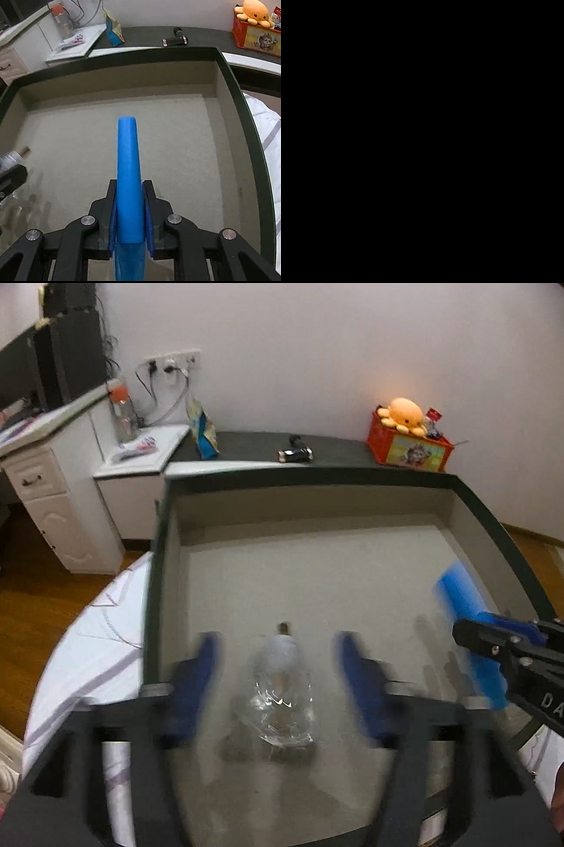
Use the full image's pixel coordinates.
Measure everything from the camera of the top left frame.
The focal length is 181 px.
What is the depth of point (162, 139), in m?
0.179
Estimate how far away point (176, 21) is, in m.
0.899
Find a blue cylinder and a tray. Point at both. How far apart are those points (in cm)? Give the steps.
Blue cylinder: pixel (128, 174), depth ~ 10.3 cm
Tray: pixel (233, 83), depth ~ 13.4 cm
Offset in the image plane ~ 11.6 cm
Depth offset = 13.4 - 10.3 = 3.1 cm
Distance = sqrt(offset in the image plane**2 + depth offset**2) = sqrt(11.6**2 + 3.1**2) = 12.0 cm
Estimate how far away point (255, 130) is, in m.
0.103
